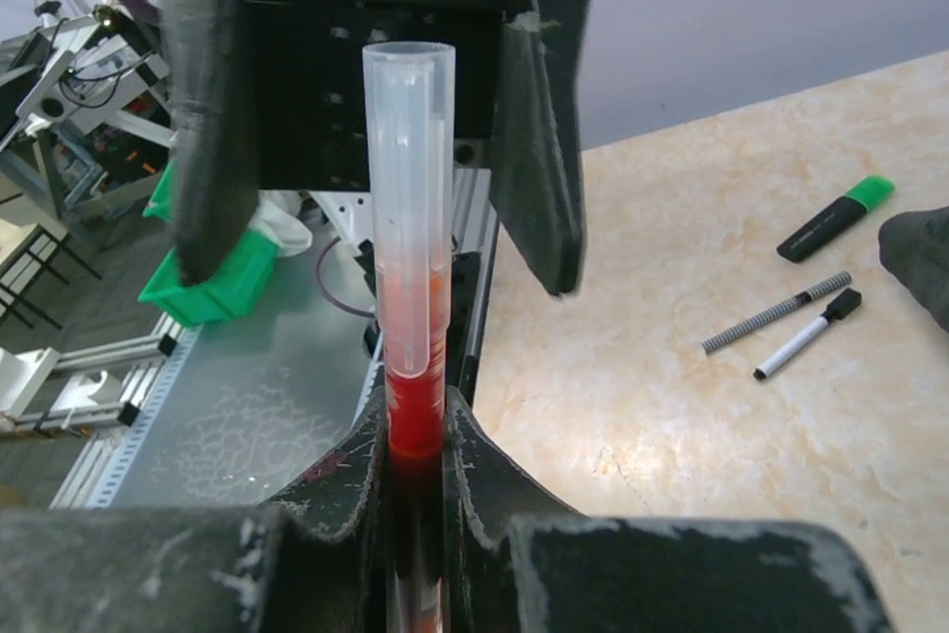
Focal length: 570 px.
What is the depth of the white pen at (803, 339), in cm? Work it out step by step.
Physical size ≈ 10.4 cm
Edge pixels: (758, 379), (857, 293)
Size in pixels = √((857 − 758)² + (379 − 293)²) = 131 px
Depth = focal length × physical size / size in pixels = 570 × 10.4 / 131 = 45.3 cm
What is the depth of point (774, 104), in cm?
63.3
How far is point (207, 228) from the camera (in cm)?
10.7
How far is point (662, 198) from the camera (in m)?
0.621
